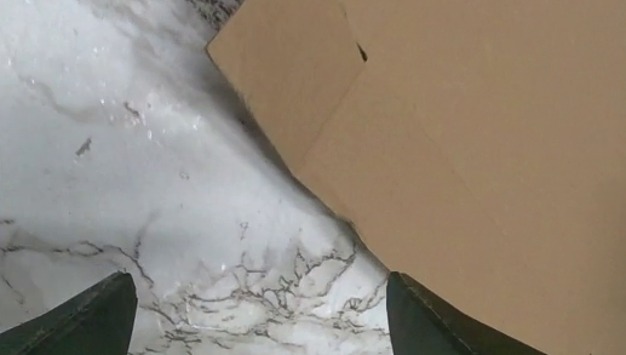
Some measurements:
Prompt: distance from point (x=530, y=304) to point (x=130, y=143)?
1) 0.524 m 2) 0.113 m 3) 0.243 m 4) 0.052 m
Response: 3

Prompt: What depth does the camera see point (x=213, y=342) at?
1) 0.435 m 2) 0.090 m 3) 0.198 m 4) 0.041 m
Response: 3

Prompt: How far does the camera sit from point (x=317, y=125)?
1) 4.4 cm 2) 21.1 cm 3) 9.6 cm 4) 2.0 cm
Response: 2

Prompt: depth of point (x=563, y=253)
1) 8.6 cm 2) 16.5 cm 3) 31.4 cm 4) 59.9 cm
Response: 3

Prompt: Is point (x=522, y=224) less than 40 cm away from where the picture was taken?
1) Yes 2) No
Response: 1

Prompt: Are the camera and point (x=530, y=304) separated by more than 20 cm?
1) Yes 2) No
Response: 1

